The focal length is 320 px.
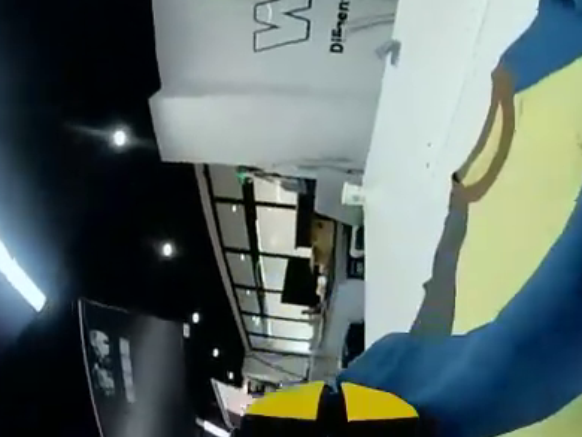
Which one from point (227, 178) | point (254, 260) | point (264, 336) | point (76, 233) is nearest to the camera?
point (76, 233)

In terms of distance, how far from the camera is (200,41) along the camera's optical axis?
238.4 centimetres

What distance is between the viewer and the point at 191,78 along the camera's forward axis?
8.597ft

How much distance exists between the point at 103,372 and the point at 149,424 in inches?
7.99

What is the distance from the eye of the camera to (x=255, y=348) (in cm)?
623.7

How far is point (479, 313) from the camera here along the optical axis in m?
0.221

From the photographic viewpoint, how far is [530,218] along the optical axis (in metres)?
0.168

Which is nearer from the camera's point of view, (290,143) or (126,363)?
(126,363)

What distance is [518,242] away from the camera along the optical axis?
181 mm

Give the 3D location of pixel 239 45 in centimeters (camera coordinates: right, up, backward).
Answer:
(-46.3, 148.1, -238.6)

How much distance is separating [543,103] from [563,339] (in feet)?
0.564

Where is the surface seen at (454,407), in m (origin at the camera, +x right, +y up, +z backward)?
(0.052, -0.061, -0.078)

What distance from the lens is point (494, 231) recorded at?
0.218 metres

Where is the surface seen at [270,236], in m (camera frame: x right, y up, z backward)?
(-0.282, -0.250, -4.419)

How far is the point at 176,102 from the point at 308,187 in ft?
4.636

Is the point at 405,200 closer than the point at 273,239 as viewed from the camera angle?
Yes

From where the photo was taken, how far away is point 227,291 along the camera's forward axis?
515.8cm

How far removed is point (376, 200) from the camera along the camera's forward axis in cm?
83.6

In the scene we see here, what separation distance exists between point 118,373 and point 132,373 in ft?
0.156

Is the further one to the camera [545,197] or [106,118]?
[106,118]

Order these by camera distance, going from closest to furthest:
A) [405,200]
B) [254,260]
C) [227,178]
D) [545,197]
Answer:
[545,197]
[405,200]
[227,178]
[254,260]

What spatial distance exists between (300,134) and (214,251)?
2628 millimetres

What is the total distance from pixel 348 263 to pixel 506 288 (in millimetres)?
2196
